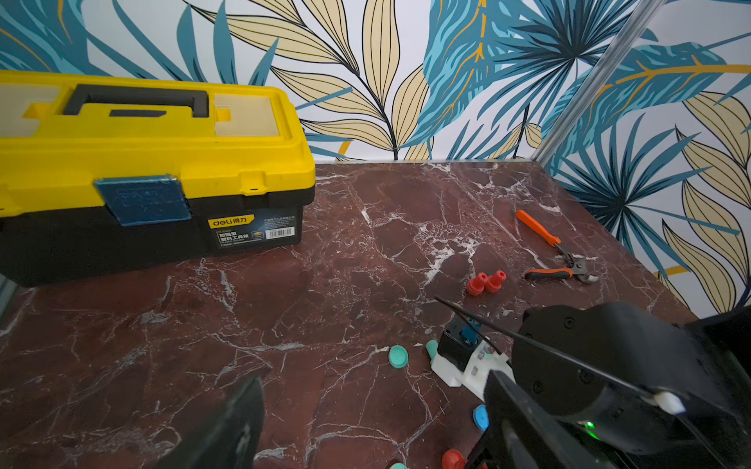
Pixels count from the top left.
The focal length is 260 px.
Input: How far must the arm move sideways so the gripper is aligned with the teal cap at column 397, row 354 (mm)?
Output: Should be 31mm to the right.
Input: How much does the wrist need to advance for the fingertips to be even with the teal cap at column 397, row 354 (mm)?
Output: About 192mm.
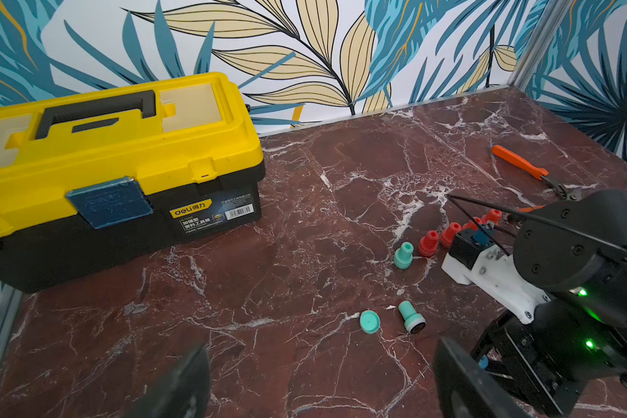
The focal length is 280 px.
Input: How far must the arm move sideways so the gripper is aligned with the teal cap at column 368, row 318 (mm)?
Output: Should be 62mm to the right.
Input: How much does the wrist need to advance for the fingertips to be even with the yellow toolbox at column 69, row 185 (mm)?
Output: About 207mm.
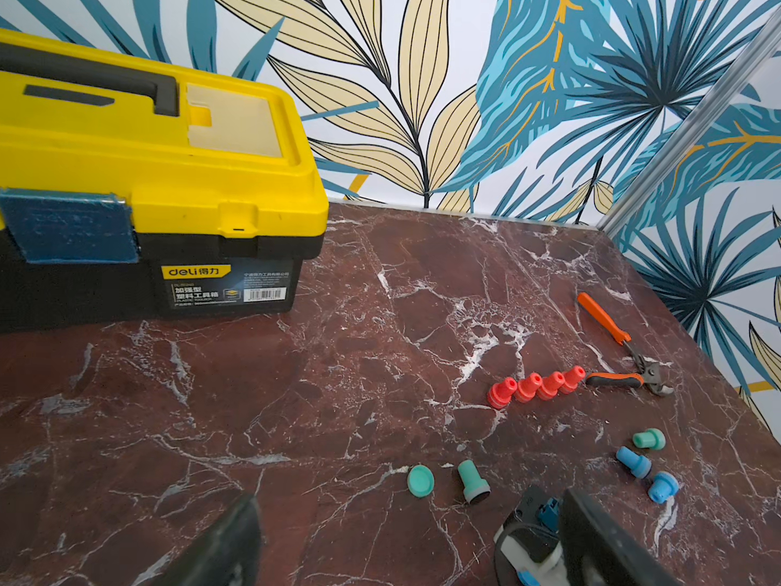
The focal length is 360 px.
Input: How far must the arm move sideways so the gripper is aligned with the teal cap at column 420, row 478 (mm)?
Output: Should be 9mm to the right.
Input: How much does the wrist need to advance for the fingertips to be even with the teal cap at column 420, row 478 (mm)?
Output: About 186mm.
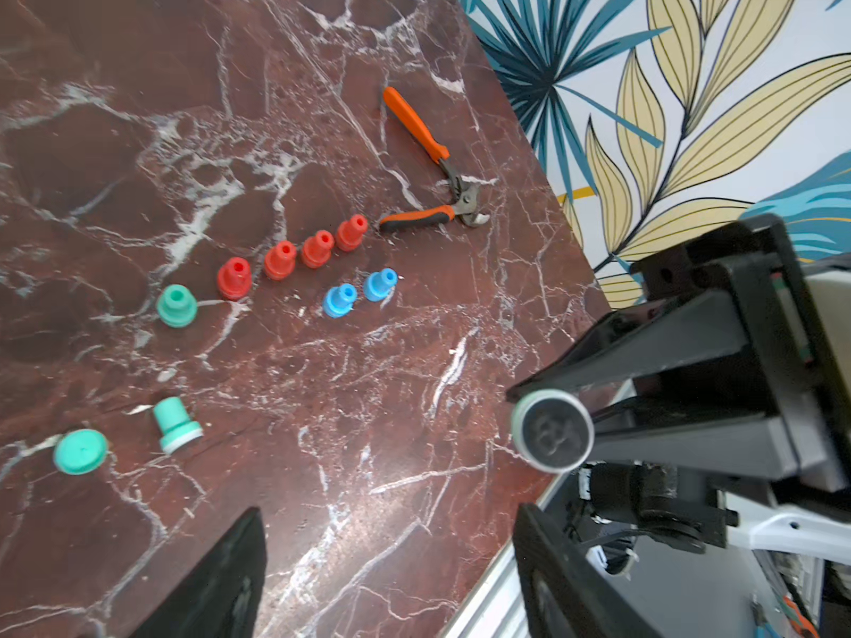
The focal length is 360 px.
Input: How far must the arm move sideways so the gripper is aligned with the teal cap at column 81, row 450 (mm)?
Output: Should be 207mm to the left.
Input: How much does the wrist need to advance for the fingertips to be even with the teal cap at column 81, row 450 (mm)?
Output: About 113mm.
